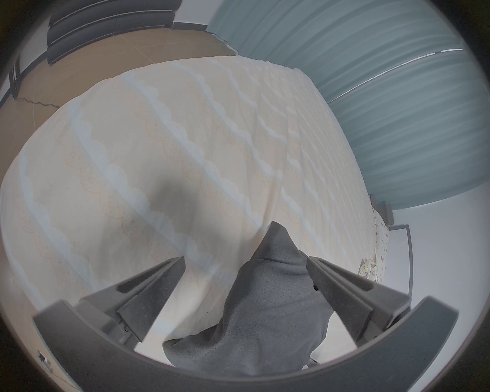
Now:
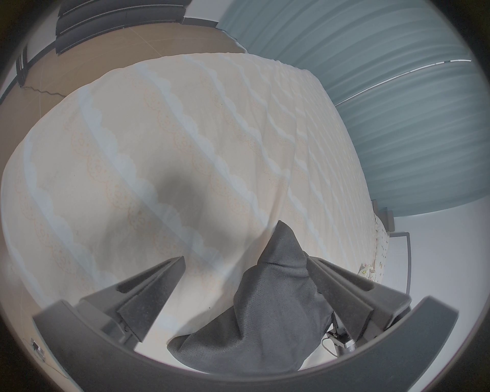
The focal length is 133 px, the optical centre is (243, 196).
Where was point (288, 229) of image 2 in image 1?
[282, 228]
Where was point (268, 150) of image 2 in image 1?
[259, 152]
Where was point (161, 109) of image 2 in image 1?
[149, 118]
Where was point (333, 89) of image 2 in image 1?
[326, 87]
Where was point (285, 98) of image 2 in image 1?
[275, 98]
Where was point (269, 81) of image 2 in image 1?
[259, 82]
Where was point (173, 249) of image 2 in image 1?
[167, 255]
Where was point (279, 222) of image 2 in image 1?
[273, 222]
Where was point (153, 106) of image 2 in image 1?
[142, 115]
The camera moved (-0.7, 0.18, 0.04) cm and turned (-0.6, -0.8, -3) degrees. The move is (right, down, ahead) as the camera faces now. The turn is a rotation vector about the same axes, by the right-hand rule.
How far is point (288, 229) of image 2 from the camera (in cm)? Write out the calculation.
Match in image 1: (282, 228)
Lens distortion: small
Without the rotation = (282, 228) rotated by (0.6, 0.8, 3) degrees = (282, 229)
Parallax in x = 282 − 288 = -6 px, too small to triangulate
Depth by eye ≈ 17.1 cm
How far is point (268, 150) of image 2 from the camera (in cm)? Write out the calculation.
Match in image 1: (259, 152)
Lens distortion: small
Without the rotation = (259, 152) rotated by (0.6, 0.8, 3) degrees = (263, 151)
Parallax in x = 263 − 268 = -5 px, too small to triangulate
Depth by eye ≈ 19.0 cm
